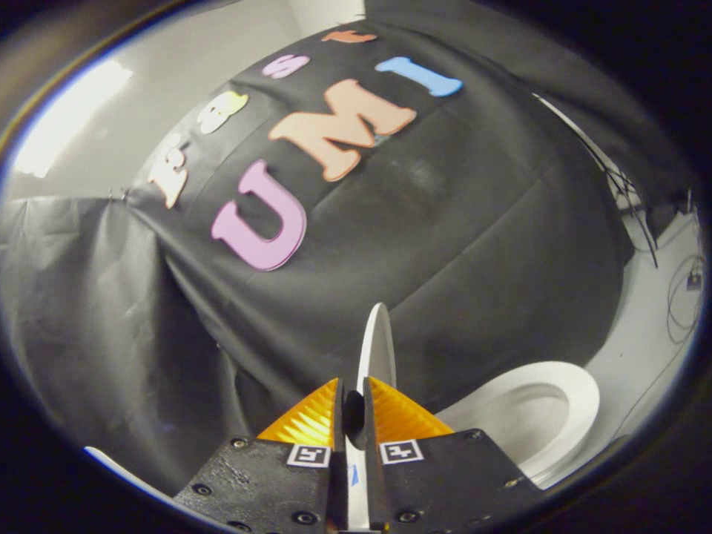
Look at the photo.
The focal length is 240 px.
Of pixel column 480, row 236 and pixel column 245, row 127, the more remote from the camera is pixel column 245, row 127.
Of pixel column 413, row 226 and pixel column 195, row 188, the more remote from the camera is pixel column 195, row 188.
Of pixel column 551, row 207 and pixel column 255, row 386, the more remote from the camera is pixel column 255, row 386.
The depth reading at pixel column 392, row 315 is 0.53 metres.
